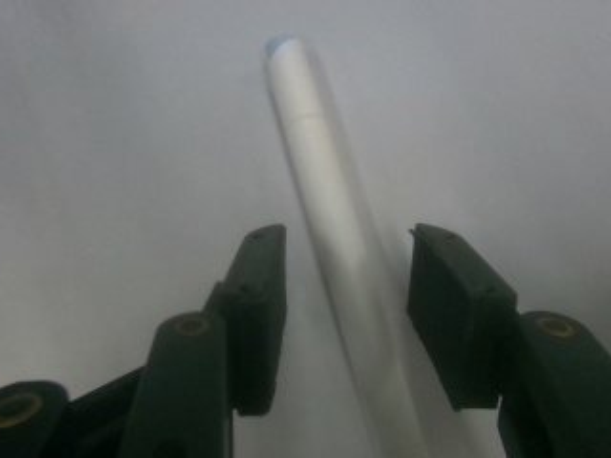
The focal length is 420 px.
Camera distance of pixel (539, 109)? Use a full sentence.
Pixel (539, 109) appears at a camera distance of 124 millimeters.
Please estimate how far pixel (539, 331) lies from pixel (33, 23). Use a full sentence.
As the crow flies, pixel (539, 331) to pixel (33, 23) is 181 millimeters.
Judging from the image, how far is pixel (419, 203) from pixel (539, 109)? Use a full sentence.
The actual distance between pixel (419, 203) and pixel (539, 109) is close to 47 millimeters.
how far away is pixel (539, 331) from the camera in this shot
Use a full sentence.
Pixel (539, 331) is at a depth of 65 millimeters.
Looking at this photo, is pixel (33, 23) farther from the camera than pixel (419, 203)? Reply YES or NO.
YES
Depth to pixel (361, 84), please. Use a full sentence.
The camera sees pixel (361, 84) at a depth of 131 millimeters.
